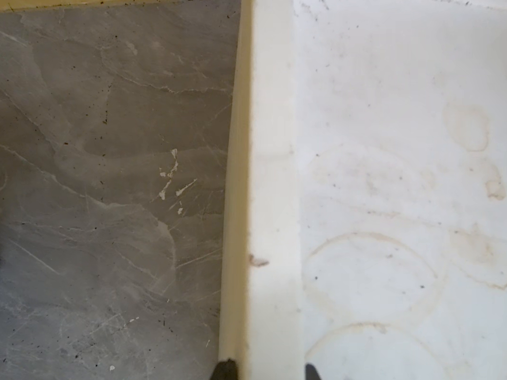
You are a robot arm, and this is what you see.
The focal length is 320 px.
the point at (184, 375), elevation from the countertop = 0.0 centimetres
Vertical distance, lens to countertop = 35.5 centimetres
